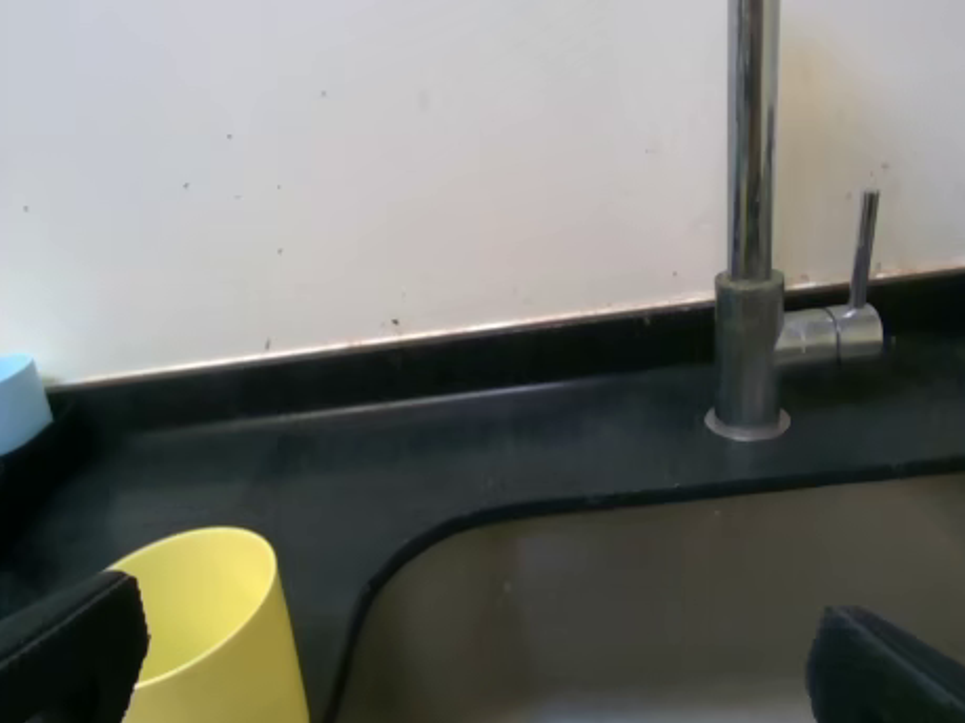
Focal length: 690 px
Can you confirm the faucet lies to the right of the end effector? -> Yes.
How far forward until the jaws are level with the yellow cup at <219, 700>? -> Counting only the direction the gripper points, the yellow cup at <219, 700> is ahead of the jaw tips by 7.4 cm.
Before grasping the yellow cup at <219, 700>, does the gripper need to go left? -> Yes.
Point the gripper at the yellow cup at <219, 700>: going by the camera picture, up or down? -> To point straight at the yellow cup at <219, 700>, the robot's hand shifts in its camera picture down.
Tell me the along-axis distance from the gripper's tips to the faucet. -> Moving straight along its axis, the tool tip reaches the level of the faucet after 27.3 cm.
